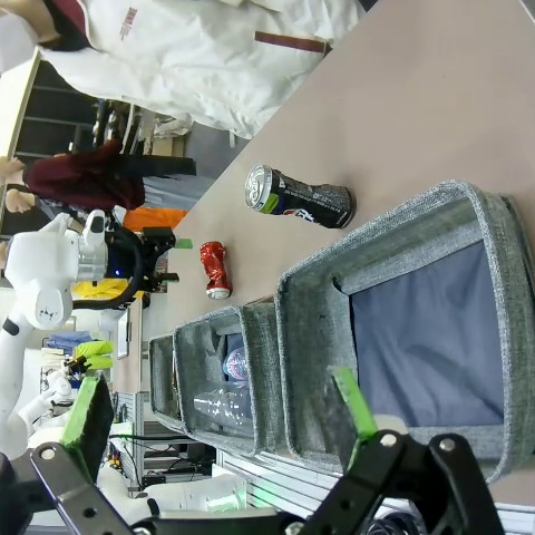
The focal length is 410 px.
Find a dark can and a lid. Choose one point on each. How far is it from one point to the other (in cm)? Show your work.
Dark can: at (274, 194), depth ≈ 44.8 cm
Lid: at (259, 178), depth ≈ 46.3 cm
Offset in the image plane ≈ 2.6 cm
Depth offset = 46.3 − 44.8 = 1.5 cm
Total distance = √(offset in the image plane² + depth offset²) = √(2.6² + 1.5²) = 3.0 cm
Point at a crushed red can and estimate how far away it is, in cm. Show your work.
Pixel: (220, 289)
Edges: (211, 242), (220, 298)
Size in pixels = √((220 − 211)² + (298 − 242)²) = 57 px
Real size ≈ 12.3 cm
Distance = focal length × real size / size in pixels = 410 × 12.3 / 57 = 88.5 cm
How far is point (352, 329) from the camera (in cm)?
46.2
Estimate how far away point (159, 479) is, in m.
2.21
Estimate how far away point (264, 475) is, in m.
0.88
